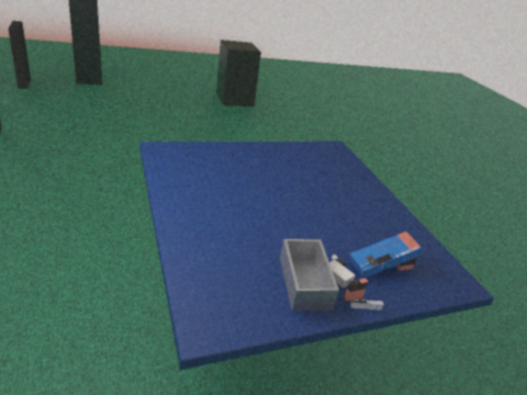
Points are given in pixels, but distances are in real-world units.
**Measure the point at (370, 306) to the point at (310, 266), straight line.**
19.0 cm

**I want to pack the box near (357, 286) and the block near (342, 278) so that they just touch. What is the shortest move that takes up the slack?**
3.3 cm

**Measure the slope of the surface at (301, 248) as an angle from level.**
90 degrees

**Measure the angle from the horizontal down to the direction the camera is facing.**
32 degrees

